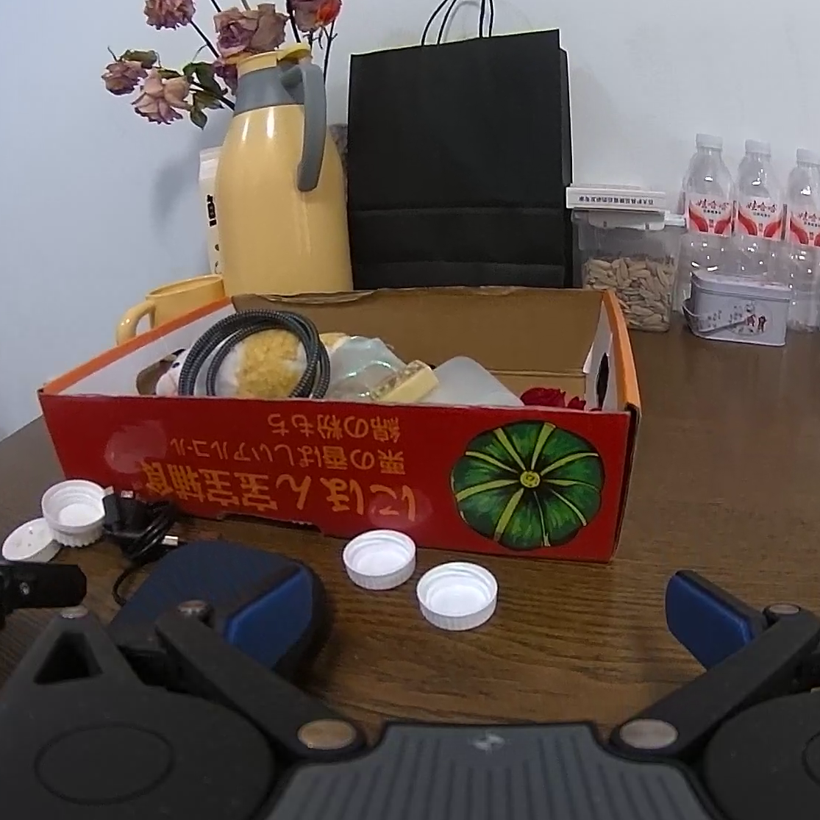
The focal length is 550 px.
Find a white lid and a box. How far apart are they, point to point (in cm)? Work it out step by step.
White lid: pixel (458, 593), depth ≈ 19.9 cm
Box: pixel (454, 476), depth ≈ 21.3 cm
Gap in the image plane ≈ 4.3 cm
Depth gap = 21.3 − 19.9 = 1.4 cm
Total distance = √(gap in the image plane² + depth gap²) = √(4.3² + 1.4²) = 4.5 cm
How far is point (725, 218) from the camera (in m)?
0.545
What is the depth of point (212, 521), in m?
0.253
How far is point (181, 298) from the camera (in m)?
0.485
